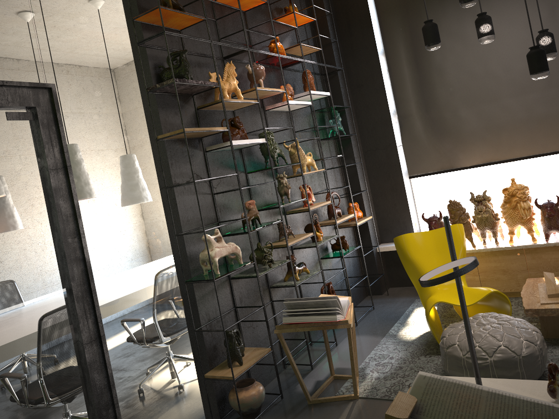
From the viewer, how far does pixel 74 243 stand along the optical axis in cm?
283

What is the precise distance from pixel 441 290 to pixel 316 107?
2443 mm

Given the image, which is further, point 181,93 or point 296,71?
point 296,71

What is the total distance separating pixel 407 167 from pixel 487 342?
2.95m

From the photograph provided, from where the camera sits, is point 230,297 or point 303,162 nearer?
point 230,297

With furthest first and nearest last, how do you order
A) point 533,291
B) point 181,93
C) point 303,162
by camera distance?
point 303,162 > point 533,291 > point 181,93

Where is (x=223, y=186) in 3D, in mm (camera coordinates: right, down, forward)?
(-451, -189, 3945)

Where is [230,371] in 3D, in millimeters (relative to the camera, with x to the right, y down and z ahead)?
(-339, 1107, 3457)

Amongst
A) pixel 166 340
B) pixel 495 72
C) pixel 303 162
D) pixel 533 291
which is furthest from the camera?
pixel 495 72

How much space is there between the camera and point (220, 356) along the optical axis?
12.0ft

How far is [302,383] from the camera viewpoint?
3603 millimetres

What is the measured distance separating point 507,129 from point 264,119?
8.72 ft

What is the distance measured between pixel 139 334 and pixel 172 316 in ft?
1.00

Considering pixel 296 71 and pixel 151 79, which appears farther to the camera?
pixel 296 71

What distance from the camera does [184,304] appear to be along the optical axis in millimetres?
3513

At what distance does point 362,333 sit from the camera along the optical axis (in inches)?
190

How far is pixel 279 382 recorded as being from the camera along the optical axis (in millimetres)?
3783

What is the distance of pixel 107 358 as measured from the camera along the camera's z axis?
2905mm

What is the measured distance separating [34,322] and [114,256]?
23.4 inches

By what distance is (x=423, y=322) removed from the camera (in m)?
4.76

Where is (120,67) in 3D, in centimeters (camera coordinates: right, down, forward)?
(-108, -96, 326)

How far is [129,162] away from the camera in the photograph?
3232 mm

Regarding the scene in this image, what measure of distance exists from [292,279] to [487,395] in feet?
9.84
